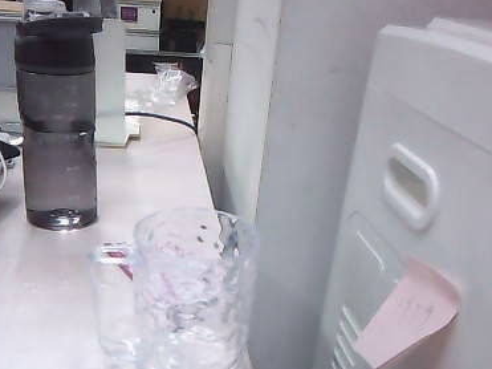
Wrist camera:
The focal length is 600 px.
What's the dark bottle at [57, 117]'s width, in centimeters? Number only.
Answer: 6.6
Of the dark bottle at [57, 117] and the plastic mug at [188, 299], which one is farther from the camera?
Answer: dark bottle
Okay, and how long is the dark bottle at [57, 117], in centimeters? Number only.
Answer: 19.4
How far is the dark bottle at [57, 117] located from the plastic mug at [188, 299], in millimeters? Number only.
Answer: 281
